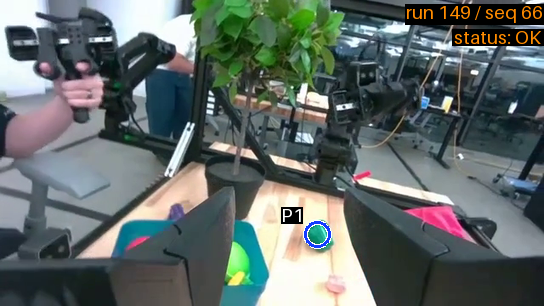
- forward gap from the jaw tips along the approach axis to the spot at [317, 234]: 32cm.
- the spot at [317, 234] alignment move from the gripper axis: 7cm right, 26cm down.
